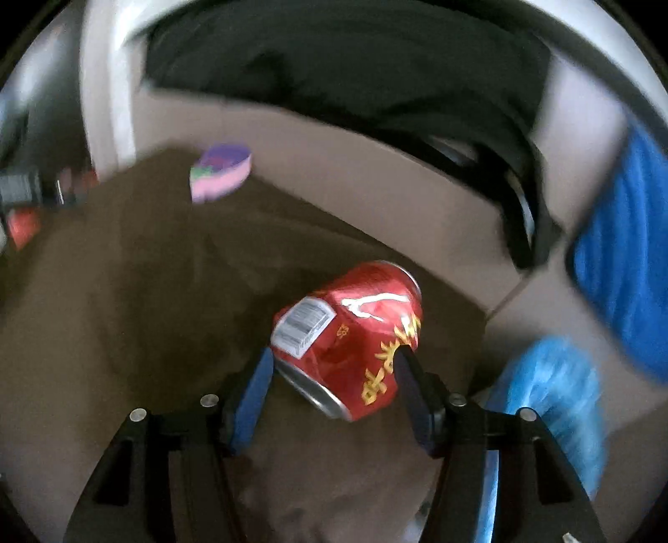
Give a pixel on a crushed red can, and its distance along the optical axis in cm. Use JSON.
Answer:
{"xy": [355, 334], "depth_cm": 13.9}

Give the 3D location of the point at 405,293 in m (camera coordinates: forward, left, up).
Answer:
(0.162, -0.047, -0.007)

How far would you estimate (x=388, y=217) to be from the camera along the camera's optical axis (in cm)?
26.7

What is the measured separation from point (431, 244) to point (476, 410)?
0.215 m

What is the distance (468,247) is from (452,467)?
23.0cm

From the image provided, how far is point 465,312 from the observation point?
9.52 inches

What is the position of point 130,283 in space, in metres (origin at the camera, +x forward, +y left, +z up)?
(0.183, 0.186, 0.000)

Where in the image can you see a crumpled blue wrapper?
(555, 400)

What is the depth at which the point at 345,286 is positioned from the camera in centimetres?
15.9

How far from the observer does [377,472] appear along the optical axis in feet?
0.444

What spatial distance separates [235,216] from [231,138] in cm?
16.1

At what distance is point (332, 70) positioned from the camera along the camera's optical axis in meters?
0.181

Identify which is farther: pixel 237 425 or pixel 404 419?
pixel 404 419

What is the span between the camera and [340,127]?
0.232m

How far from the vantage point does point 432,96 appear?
15.9cm

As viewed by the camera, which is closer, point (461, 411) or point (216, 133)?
point (461, 411)

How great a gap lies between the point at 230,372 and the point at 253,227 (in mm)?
155

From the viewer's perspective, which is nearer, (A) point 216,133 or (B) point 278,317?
(B) point 278,317

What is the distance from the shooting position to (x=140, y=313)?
17.0 centimetres
